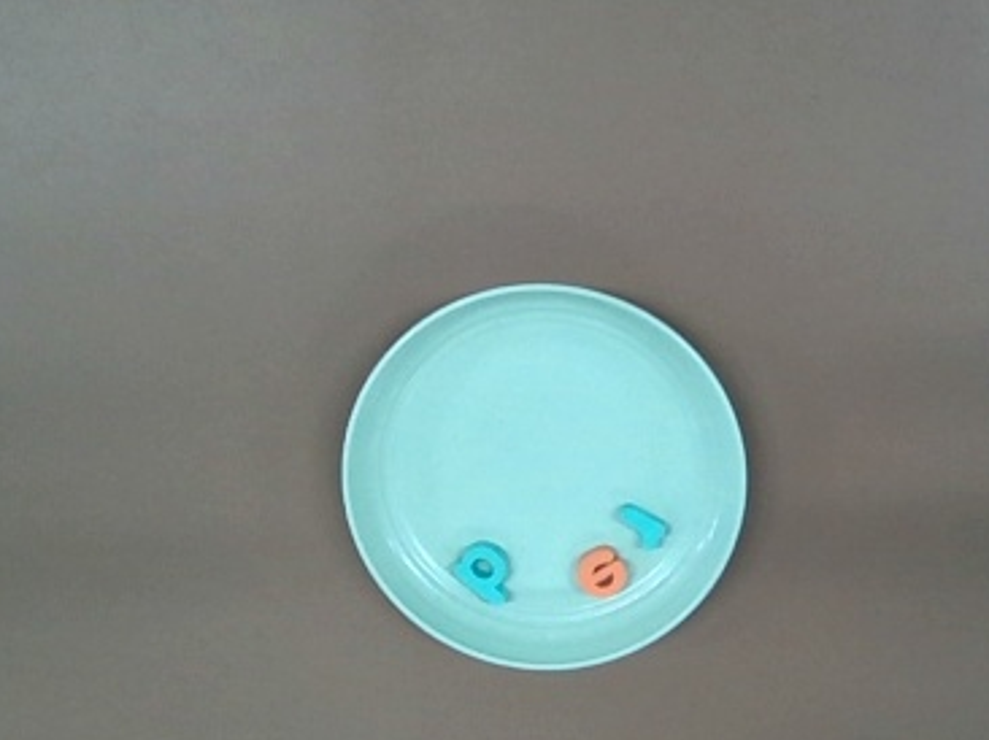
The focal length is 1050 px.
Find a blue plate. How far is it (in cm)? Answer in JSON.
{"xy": [544, 452], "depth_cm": 52.9}
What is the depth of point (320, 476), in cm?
53.9
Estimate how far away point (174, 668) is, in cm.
56.8
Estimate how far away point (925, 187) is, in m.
0.498
